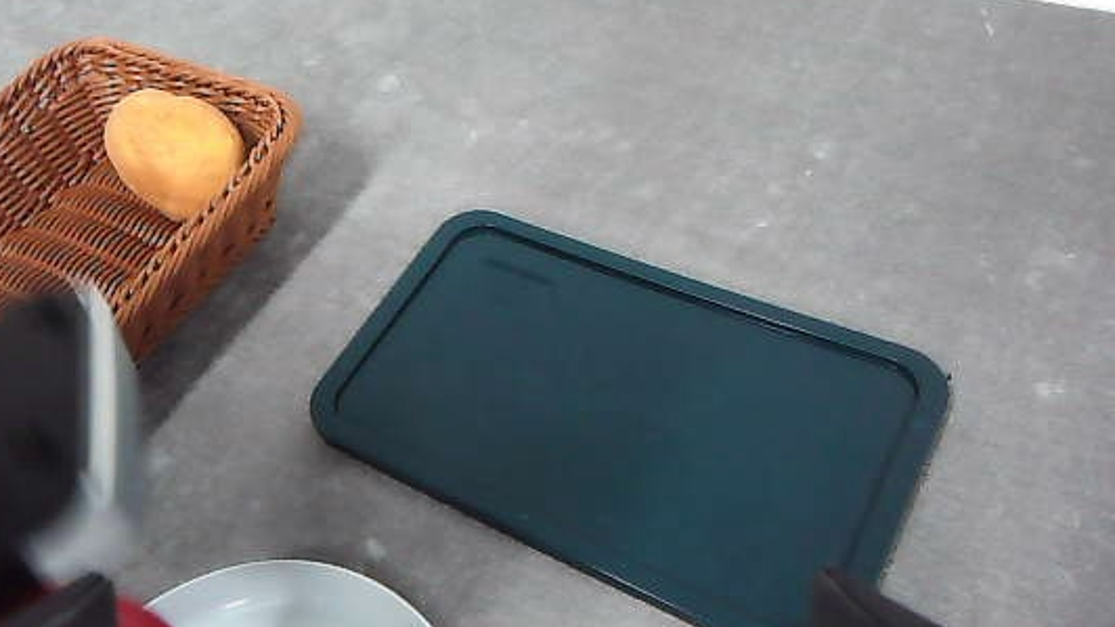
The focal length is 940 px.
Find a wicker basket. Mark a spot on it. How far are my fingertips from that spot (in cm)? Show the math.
Where the fingertips would meet: pixel (468, 601), depth ≈ 12.3 cm
Wicker basket: pixel (28, 212), depth ≈ 58.1 cm
Ahead = object depth - fingertip depth = 58.1 - 12.3 = 45.8 cm
Right of the fingertips ≈ -26.6 cm
Down from the fingertips ≈ -12.9 cm
Distance = sqrt(ahead^2 + right^2 + down^2) = sqrt(45.8^2 + (-26.6)^2 + (-12.9)^2) = 54.5 cm
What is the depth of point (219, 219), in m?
0.479
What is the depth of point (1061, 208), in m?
0.483
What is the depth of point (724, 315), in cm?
47.0
